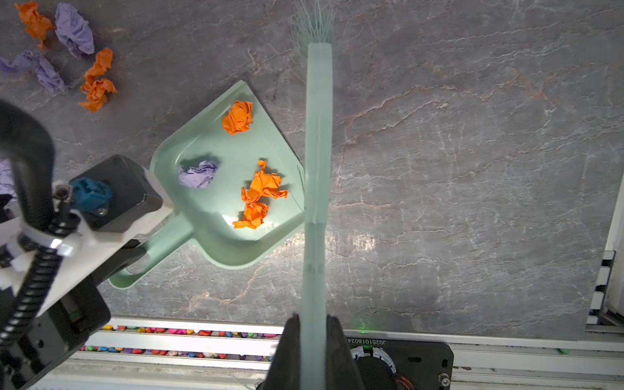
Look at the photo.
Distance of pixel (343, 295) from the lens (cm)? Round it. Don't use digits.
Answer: thirty centimetres
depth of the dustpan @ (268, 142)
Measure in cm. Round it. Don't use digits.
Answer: twenty-seven centimetres
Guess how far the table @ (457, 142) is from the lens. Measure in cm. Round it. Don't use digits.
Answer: twenty-six centimetres
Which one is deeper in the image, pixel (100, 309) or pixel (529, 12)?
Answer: pixel (529, 12)
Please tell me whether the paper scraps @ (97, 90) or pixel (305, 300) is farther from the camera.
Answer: the paper scraps @ (97, 90)
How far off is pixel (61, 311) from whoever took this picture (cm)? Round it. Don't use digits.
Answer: sixteen centimetres
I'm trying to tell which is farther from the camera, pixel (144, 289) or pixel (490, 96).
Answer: pixel (144, 289)
